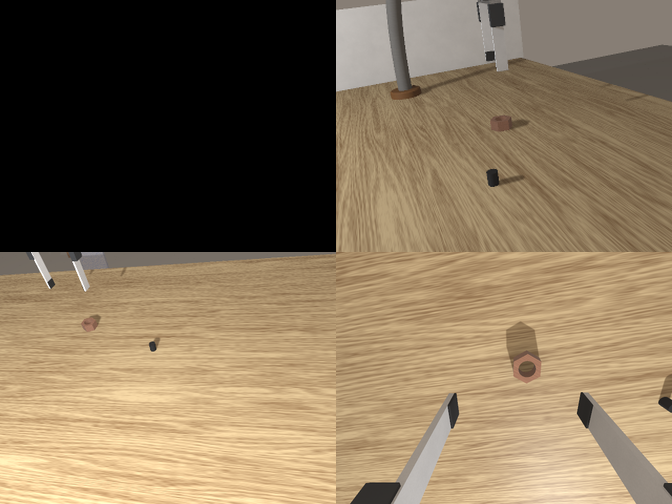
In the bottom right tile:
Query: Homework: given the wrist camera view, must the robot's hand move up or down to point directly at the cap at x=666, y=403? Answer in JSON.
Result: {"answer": "down"}
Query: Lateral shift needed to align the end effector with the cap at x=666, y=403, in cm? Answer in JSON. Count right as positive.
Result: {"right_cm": 23.6}
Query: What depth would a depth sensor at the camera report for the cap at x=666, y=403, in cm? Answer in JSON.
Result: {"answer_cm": 27.4}
